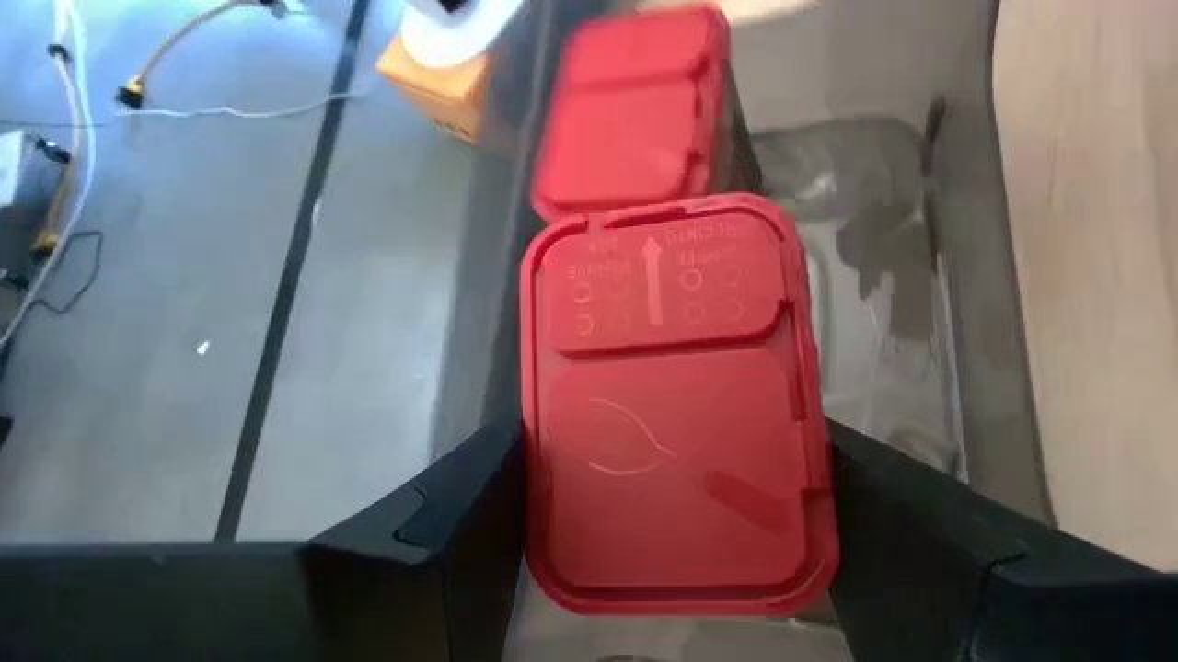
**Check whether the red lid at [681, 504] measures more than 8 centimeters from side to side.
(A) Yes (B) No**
B

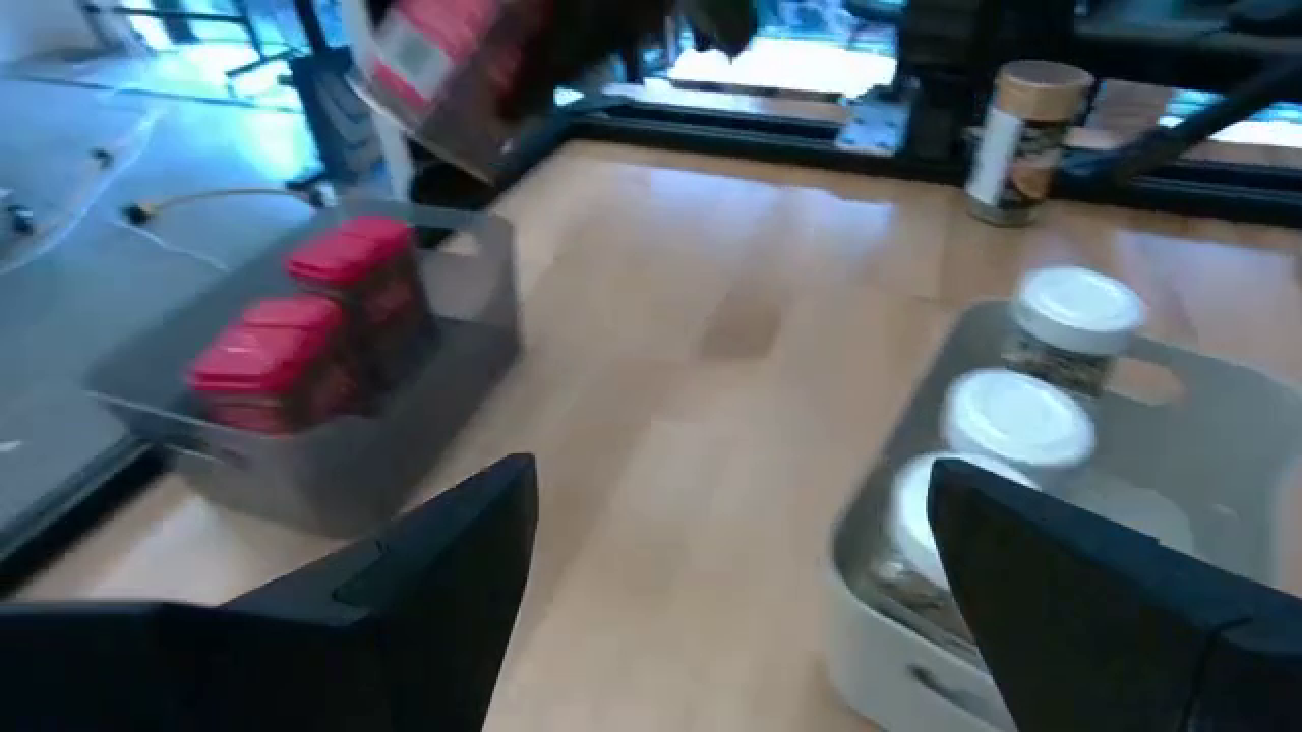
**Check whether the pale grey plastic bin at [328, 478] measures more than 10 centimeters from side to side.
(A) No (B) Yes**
B

